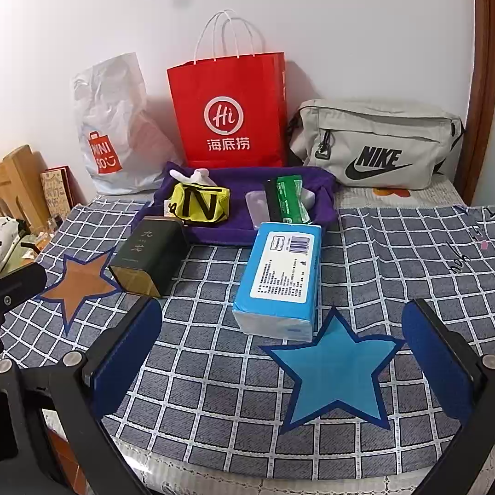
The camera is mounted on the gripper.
If a line-scan sensor read this frame column by column starting from the right edge, which would it capture first, the yellow pouch seen at (190, 202) or the blue tissue pack seen at (275, 304)?
Answer: the blue tissue pack
If the blue star seen at (334, 371) and the yellow pouch seen at (190, 202) were accidentally swapped, on which side of the yellow pouch seen at (190, 202) would the blue star seen at (334, 371) then be, right or left?
Answer: left
Suppose the picture is rotated 270 degrees counterclockwise. Is the blue star seen at (334, 371) then in the bottom or top half?
Answer: bottom
